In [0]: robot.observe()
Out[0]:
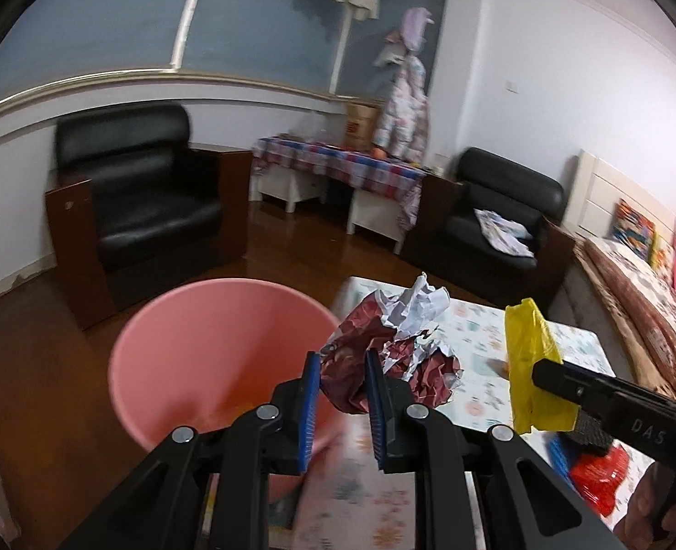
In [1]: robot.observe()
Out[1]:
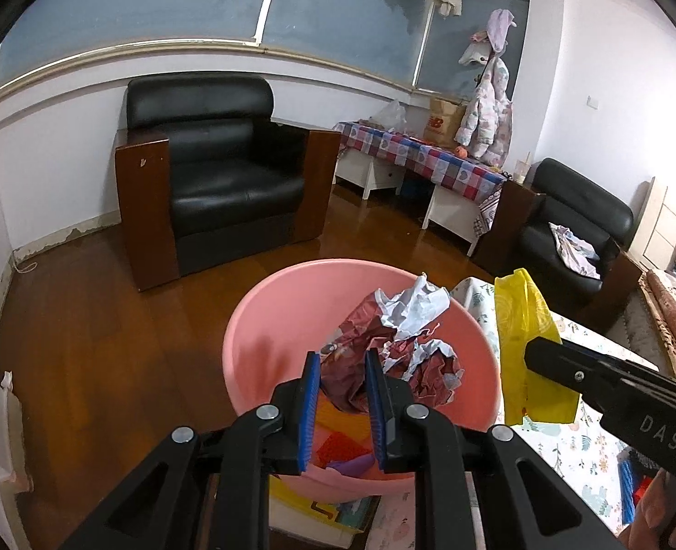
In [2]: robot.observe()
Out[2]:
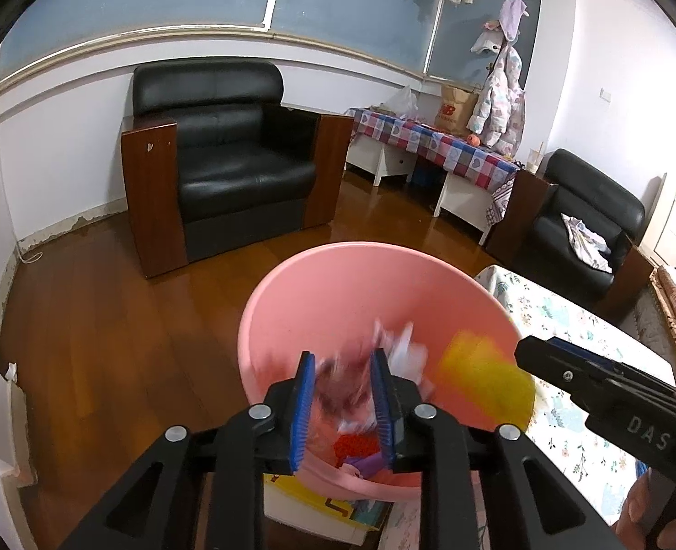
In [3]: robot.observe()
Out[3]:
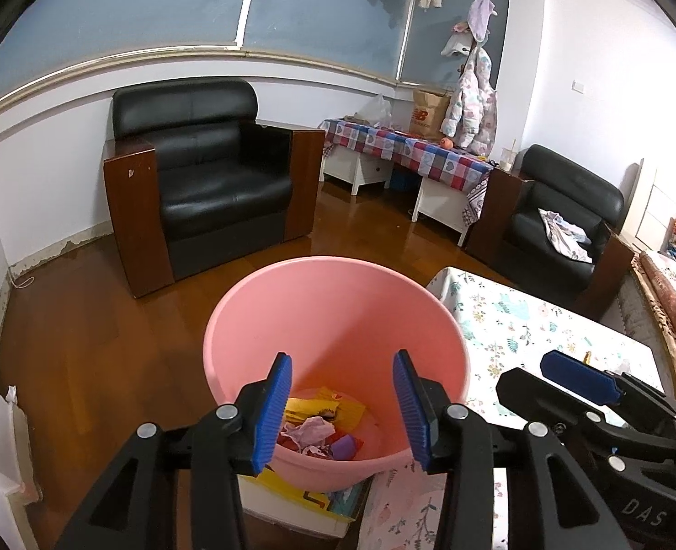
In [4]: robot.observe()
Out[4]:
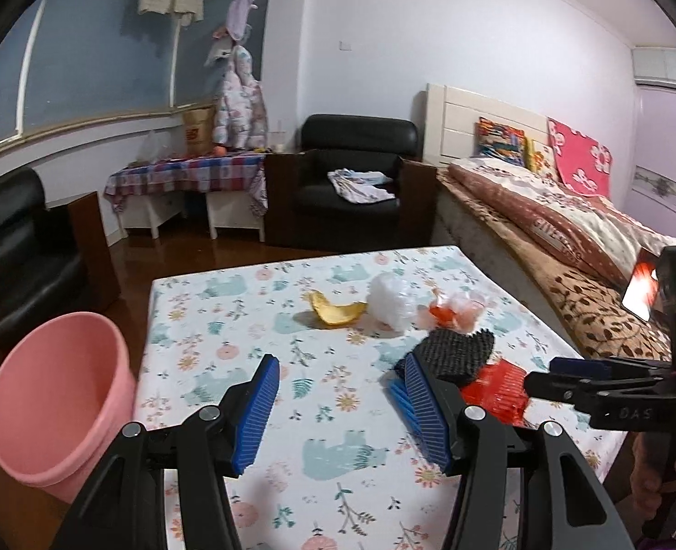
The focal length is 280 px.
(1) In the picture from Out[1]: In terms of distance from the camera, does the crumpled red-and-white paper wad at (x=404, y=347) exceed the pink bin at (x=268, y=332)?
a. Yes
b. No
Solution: b
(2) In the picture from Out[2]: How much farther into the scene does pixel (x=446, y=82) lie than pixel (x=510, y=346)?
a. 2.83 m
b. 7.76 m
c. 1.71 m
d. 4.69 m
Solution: c
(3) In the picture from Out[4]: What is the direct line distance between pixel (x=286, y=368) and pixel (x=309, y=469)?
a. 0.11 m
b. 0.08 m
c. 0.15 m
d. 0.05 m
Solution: a
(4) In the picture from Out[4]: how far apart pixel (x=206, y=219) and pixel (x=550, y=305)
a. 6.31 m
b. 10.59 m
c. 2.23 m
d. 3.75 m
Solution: c
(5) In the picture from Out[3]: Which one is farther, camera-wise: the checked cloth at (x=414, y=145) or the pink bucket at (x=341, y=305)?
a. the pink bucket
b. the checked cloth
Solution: b
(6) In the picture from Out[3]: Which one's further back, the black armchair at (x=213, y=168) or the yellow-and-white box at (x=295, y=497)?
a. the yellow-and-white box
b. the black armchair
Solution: b
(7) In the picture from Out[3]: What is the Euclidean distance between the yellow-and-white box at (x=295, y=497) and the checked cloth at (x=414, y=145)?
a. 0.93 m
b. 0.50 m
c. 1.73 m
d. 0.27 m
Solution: c
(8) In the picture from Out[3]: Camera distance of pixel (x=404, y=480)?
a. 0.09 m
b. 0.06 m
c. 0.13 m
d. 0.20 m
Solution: d
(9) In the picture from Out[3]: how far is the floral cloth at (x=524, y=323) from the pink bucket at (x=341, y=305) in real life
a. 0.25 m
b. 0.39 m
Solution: a
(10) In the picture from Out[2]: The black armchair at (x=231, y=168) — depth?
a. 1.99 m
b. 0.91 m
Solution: b
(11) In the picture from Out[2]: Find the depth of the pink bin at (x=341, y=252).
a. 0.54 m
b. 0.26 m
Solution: b
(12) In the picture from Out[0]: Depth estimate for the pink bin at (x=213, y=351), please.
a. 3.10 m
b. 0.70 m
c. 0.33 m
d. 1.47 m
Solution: c
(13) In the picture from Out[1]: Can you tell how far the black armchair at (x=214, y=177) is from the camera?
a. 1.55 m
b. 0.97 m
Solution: b
